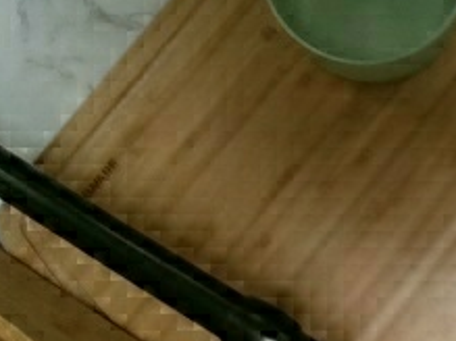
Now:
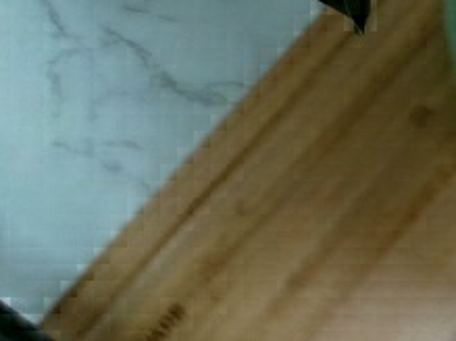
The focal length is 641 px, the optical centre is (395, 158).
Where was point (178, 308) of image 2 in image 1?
[113, 161]
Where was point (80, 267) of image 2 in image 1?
[48, 139]
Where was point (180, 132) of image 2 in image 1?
[111, 49]
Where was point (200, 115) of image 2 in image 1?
[124, 36]
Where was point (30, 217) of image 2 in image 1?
[13, 110]
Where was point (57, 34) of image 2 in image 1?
out of view
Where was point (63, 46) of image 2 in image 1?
out of view
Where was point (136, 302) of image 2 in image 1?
[86, 158]
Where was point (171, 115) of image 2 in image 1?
[104, 38]
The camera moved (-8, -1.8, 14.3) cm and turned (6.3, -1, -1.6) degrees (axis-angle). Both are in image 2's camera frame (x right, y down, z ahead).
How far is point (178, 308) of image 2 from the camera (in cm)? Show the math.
Same point in image 1: (113, 161)
Lens distortion: small
With the camera's turn undone = (113, 161) rotated by (-6.3, 1, 1.6) degrees = (124, 224)
Disparity in y = 224 - 308 = -84 px
Pixels from centre = 224 - 158 = 66 px
Depth = (focal length * move down - pixels from centre * move ahead) / disparity = (641 * (-1.8) - 66 * 14.3) / (-84) = (-1153.8 - 943.8) / (-84) = -2097.6 / (-84) = 25.0 cm
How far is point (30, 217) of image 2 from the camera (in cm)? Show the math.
Same point in image 1: (13, 110)
Lens distortion: small
With the camera's turn undone = (13, 110) rotated by (-6.3, 1, 1.6) degrees = (30, 170)
Disparity in y = 170 - 217 = -47 px
Pixels from centre = 170 - 158 = 12 px
Depth = (focal length * move down - pixels from centre * move ahead) / disparity = (641 * (-1.8) - 12 * 14.3) / (-47) = (-1153.8 - 171.6) / (-47) = -1325.4 / (-47) = 28.2 cm
